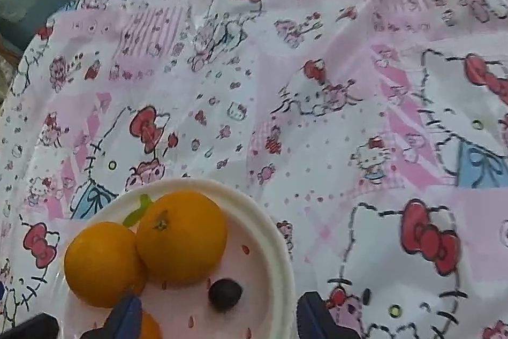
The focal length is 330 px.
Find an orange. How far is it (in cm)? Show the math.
Position in the image: (183, 228)
Edges: (181, 190), (181, 285)
Size in pixels = 285 - 190 = 95 px
Actual size ~ 6.2 cm
Depth = focal length * actual size / size in pixels = 330 * 6.2 / 95 = 21.5 cm
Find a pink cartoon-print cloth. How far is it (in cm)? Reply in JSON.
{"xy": [436, 97], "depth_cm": 20.2}
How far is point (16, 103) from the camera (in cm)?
38.3
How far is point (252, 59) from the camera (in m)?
0.290
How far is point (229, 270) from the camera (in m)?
0.225
